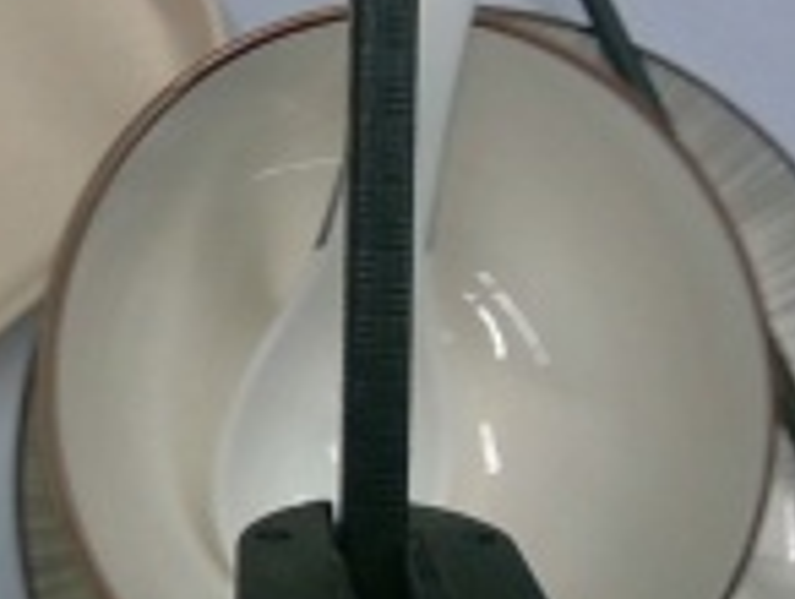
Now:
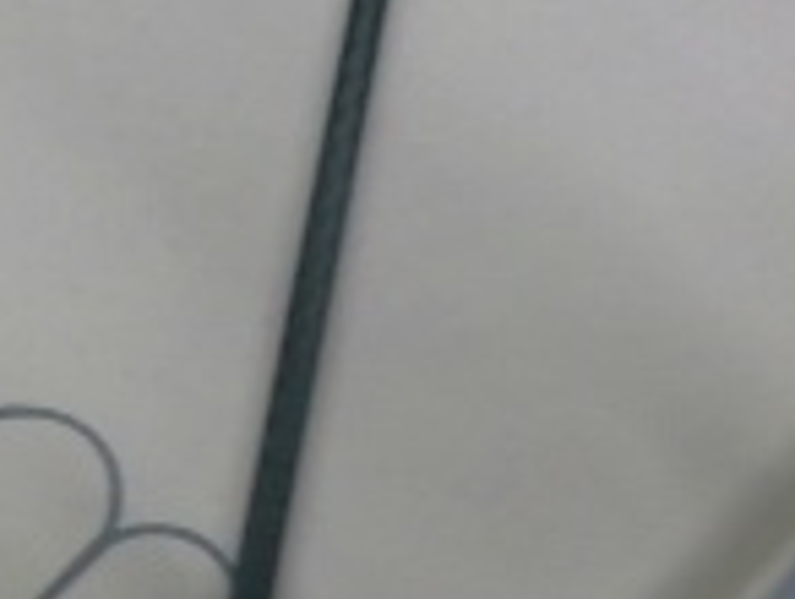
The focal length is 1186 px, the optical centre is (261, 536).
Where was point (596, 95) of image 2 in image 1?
out of view
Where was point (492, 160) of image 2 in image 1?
out of view
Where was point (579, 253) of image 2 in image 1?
out of view
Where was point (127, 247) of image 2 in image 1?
out of view
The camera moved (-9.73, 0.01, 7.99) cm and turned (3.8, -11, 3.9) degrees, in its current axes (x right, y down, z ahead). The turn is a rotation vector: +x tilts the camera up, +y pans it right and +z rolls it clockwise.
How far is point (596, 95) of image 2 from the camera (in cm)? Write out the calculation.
In image 1: out of view, so can't triangulate
Depth ~ 15.9 cm
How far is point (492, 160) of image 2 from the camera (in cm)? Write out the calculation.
In image 1: out of view, so can't triangulate
Depth ~ 15.8 cm
